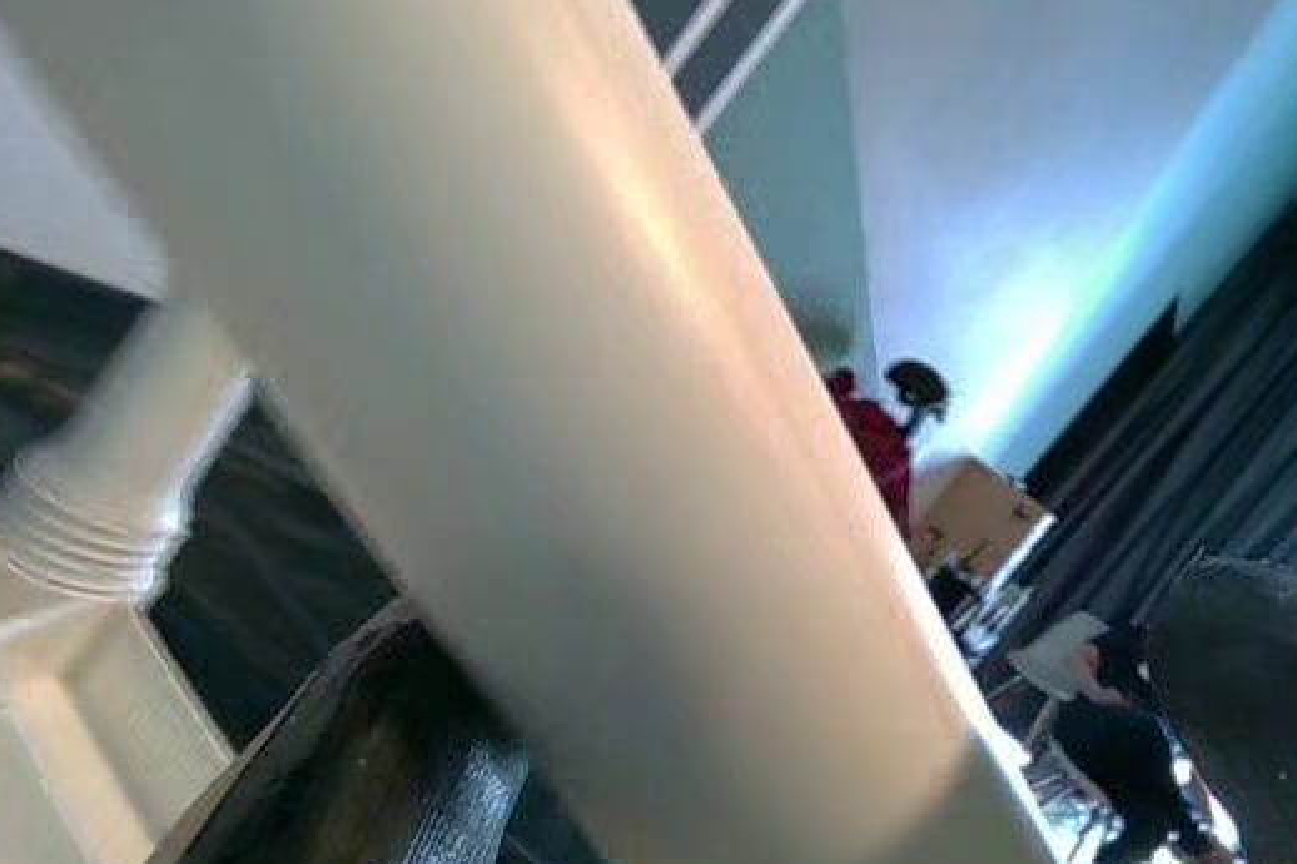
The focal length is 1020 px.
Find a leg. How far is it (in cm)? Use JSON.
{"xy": [544, 421], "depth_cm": 6.1}
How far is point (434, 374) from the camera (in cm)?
6.0
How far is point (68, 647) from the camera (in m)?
0.29
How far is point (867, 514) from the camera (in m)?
0.08
